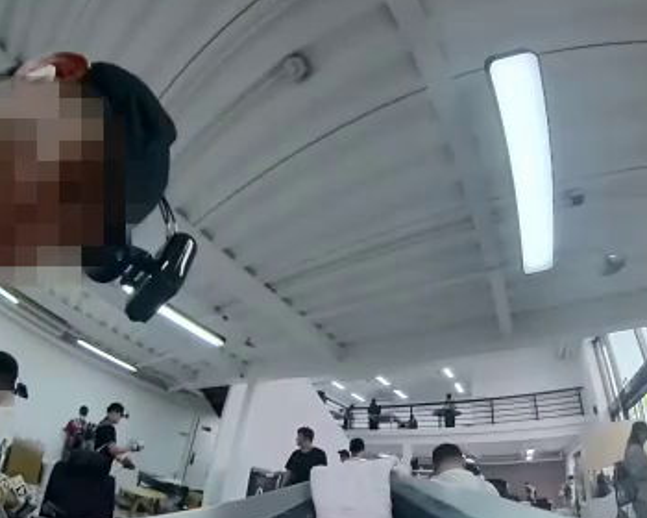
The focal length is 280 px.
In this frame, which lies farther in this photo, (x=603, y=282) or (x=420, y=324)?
(x=420, y=324)

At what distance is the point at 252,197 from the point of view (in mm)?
2049

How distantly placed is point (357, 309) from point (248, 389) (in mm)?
2428

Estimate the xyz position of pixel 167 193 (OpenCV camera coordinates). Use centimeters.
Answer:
(-119.5, -54.1, 214.2)

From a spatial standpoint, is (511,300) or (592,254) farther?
(511,300)

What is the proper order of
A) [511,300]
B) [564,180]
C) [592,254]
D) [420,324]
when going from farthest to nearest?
[420,324] > [511,300] > [592,254] > [564,180]

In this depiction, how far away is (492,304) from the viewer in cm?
230.7

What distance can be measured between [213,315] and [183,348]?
4.844 feet

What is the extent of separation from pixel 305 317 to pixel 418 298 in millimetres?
1250

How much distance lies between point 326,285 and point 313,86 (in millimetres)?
1635

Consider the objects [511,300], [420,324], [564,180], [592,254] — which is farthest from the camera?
[420,324]

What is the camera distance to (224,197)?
208.6 cm

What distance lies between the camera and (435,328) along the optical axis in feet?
9.046

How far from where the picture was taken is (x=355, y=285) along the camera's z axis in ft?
8.284

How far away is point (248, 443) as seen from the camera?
3506 mm

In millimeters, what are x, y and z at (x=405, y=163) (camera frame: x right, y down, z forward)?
(467, -582, 1646)

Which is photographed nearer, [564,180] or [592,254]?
[564,180]

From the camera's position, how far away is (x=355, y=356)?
324.2cm

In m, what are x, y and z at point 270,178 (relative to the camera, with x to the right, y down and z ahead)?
(-0.349, -0.535, 1.917)

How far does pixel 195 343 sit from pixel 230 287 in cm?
206.0

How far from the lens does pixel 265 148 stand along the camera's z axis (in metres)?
1.771

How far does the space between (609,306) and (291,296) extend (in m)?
3.144

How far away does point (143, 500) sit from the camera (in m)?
3.074
